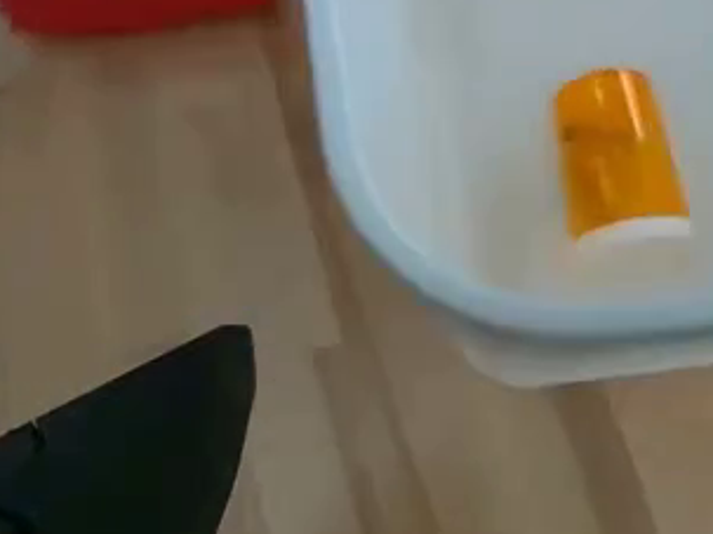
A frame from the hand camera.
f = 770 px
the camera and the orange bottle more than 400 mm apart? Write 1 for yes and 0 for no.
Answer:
0
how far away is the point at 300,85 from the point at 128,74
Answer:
71 mm
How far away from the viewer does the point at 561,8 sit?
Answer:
301 mm
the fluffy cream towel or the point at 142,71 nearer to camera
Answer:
I can't see the fluffy cream towel here.
